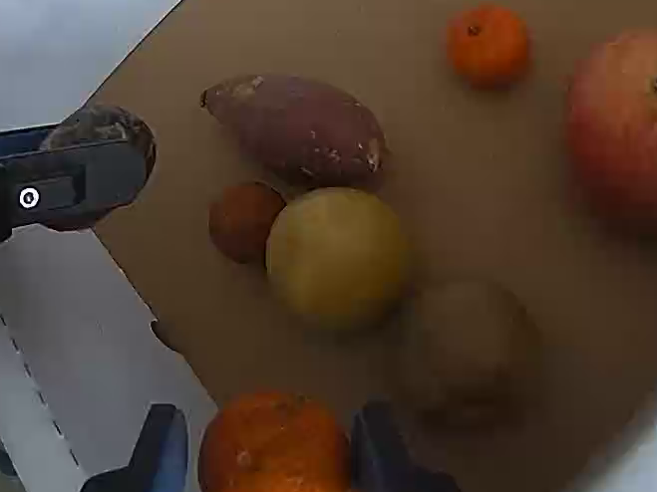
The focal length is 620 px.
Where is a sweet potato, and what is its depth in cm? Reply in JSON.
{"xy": [307, 130], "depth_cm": 20.8}
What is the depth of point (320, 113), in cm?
20.9
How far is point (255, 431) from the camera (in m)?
0.10
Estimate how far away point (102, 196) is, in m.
0.16
